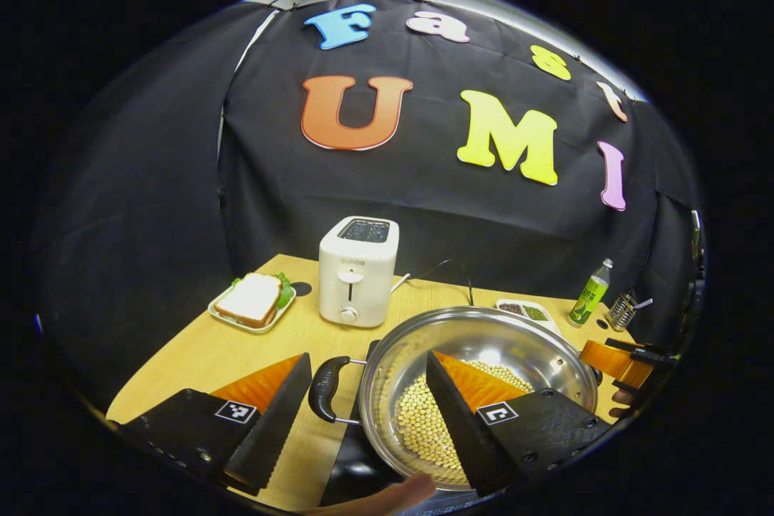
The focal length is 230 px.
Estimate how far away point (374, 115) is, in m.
0.496
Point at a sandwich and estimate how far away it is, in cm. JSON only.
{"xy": [249, 303], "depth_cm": 31.7}
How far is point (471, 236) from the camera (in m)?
0.595
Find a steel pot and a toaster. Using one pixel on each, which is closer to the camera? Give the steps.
Steel pot: pixel (484, 334), depth ≈ 26.5 cm
Toaster: pixel (360, 242), depth ≈ 34.4 cm
Depths: 26.5 < 34.4
Answer: steel pot
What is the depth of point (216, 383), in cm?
20.1
